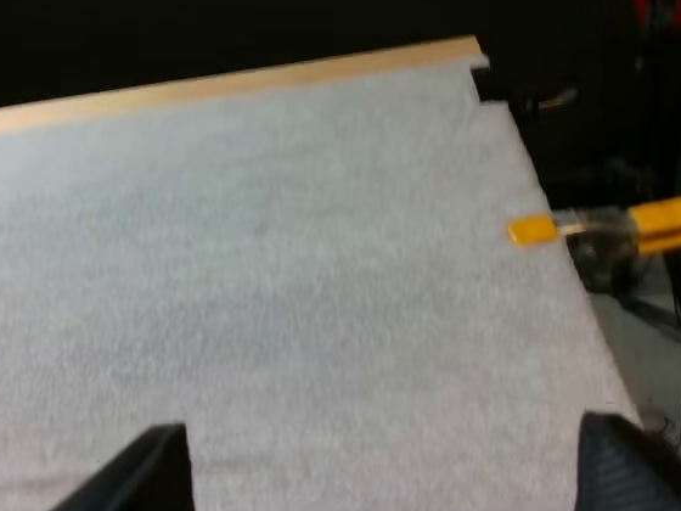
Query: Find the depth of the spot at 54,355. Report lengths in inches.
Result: Somewhere near 21.9 inches.
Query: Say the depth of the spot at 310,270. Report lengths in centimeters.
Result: 58.7 centimeters or so.
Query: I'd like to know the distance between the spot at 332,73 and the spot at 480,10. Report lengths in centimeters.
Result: Roughly 30.0 centimeters.
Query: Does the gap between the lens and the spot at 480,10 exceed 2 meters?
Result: No
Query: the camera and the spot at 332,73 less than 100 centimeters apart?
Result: Yes
